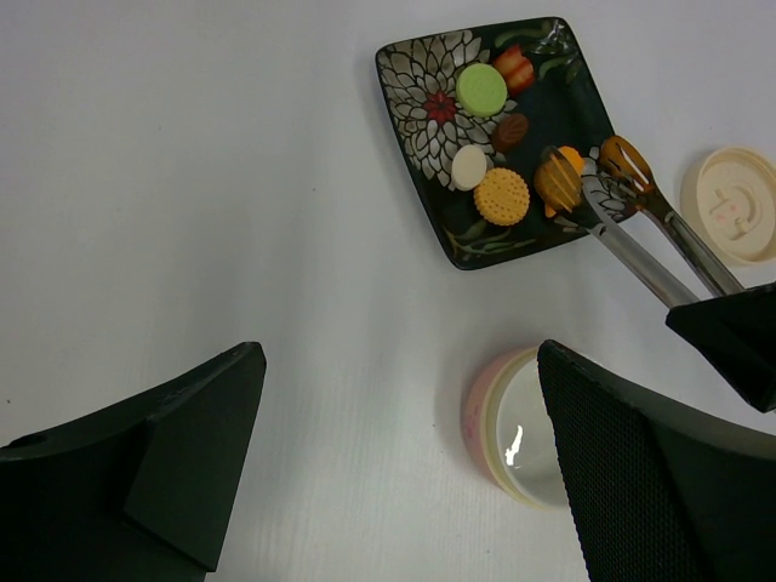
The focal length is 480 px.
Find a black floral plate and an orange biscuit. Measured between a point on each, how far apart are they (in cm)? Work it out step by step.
Black floral plate: at (418, 69), depth ≈ 38.1 cm
Orange biscuit: at (502, 199), depth ≈ 37.8 cm
Offset in the image plane ≈ 12.5 cm
Depth offset = 38.1 - 37.8 = 0.3 cm
Total distance = √(offset in the image plane² + depth offset²) = √(12.5² + 0.3²) = 12.5 cm
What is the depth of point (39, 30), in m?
0.331
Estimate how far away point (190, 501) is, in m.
0.100
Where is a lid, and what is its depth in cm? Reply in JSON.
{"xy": [729, 197], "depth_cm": 45.6}
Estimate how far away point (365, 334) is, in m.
0.356
